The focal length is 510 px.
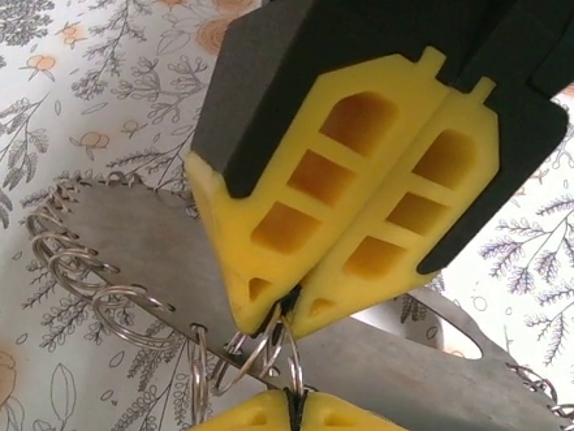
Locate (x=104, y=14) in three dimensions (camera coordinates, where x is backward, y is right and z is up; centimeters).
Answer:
(-30.7, -11.0, 12.0)

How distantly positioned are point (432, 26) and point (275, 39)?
0.077 ft

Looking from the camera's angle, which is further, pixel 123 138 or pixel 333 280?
pixel 123 138

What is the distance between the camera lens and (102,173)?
0.23 meters

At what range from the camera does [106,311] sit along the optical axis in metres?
0.19

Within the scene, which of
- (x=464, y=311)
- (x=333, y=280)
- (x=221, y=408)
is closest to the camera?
(x=333, y=280)

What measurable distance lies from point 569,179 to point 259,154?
223mm

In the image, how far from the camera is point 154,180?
23.4 centimetres

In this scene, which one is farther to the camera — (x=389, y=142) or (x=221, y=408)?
(x=221, y=408)

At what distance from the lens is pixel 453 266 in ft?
0.71

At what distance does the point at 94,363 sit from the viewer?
0.18 m

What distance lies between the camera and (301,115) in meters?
0.08

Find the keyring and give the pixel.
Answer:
(145, 246)

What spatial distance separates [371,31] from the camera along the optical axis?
0.242ft

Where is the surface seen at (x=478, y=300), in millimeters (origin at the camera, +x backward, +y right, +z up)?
(-207, 79, -35)

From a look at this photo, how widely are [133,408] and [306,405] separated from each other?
11.3cm

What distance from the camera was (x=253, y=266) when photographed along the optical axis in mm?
94

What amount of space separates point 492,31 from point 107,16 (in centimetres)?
28.3
